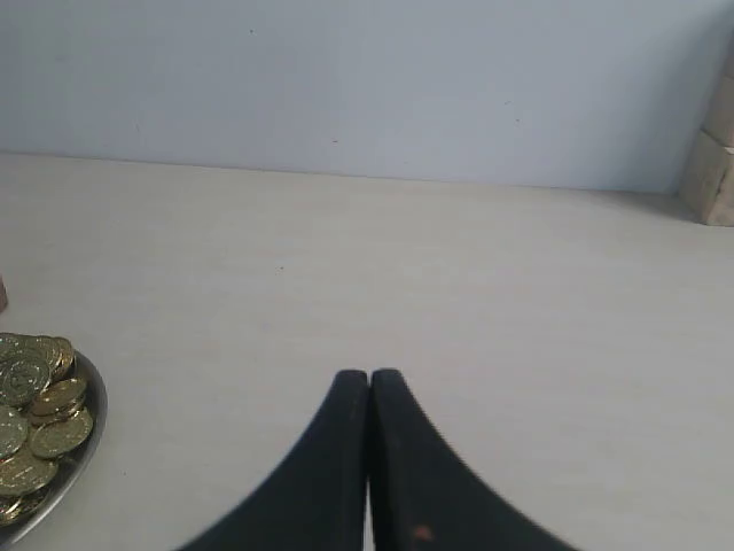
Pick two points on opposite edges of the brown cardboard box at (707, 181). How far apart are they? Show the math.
Real span: about 9.3 cm
Opposite edges: (707, 134), (707, 223)
Span in the image = 223 - 134 = 89 px
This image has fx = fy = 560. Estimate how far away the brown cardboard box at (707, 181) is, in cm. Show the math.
Depth = focal length * real span / span in the image = 560 * 9.3 / 89 = 58.5 cm
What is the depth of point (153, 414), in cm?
36.6
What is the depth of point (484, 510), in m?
0.069
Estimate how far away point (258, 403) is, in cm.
37.5
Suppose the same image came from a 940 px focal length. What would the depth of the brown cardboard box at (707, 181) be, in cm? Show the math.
Depth = focal length * real span / span in the image = 940 * 9.3 / 89 = 98.2 cm
